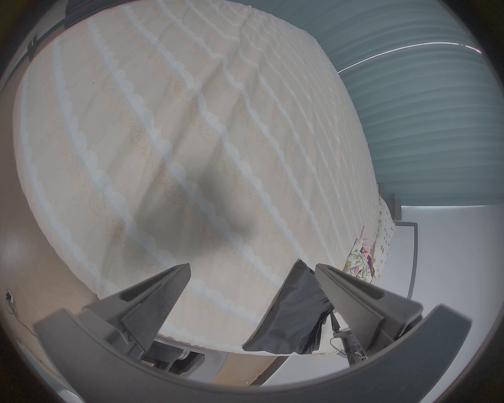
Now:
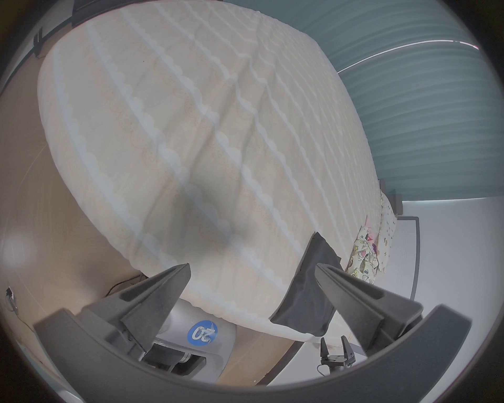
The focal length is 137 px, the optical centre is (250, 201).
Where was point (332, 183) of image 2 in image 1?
[324, 200]
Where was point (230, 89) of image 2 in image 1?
[191, 102]
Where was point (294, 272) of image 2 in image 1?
[271, 304]
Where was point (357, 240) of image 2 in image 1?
[350, 255]
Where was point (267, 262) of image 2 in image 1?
[237, 300]
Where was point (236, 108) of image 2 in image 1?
[197, 127]
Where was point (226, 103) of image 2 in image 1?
[183, 123]
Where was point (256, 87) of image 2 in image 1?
[228, 94]
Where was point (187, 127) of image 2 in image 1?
[133, 164]
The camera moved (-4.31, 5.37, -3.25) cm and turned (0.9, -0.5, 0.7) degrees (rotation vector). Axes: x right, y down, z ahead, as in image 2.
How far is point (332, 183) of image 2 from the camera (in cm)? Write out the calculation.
Match in image 1: (324, 200)
Lens distortion: too large to triangulate
Estimated depth ≈ 35.1 cm
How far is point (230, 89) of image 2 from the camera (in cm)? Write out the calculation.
Match in image 1: (191, 102)
Lens distortion: too large to triangulate
Estimated depth ≈ 17.4 cm
